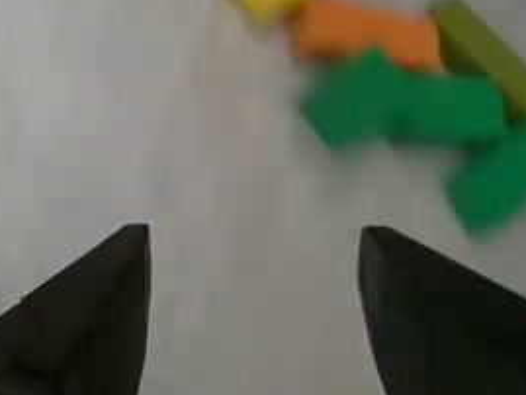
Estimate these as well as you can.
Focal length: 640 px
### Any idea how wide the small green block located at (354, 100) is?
0.040 m

